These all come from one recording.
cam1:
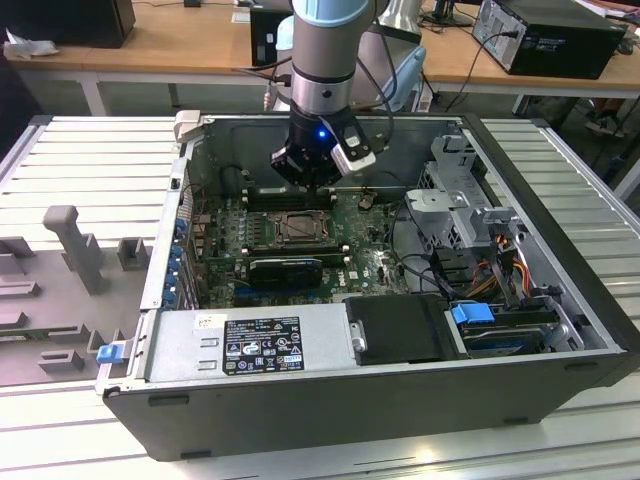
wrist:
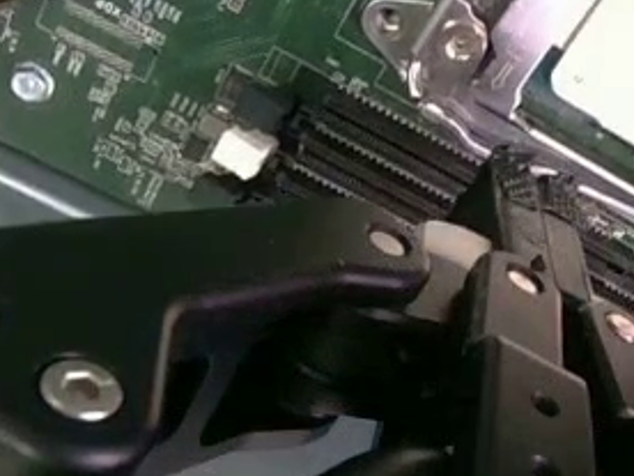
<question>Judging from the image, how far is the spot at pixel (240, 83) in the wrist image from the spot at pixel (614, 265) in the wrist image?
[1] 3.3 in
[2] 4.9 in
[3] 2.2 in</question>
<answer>[1] 3.3 in</answer>
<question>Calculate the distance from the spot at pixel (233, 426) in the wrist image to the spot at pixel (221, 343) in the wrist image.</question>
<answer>0.5 in</answer>
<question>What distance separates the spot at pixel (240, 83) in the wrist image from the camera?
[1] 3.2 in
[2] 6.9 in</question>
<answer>[2] 6.9 in</answer>
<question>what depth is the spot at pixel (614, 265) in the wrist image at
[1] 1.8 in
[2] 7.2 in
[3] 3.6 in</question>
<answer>[2] 7.2 in</answer>
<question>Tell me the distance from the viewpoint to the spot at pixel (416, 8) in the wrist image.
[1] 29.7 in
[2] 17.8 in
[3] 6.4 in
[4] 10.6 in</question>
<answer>[3] 6.4 in</answer>
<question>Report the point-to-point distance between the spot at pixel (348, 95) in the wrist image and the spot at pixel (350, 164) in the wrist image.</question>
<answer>0.5 in</answer>
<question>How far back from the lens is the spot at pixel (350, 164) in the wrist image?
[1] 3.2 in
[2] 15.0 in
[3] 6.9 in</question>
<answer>[3] 6.9 in</answer>
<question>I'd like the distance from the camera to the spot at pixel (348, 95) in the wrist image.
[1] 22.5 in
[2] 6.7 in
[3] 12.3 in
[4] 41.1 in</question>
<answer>[2] 6.7 in</answer>
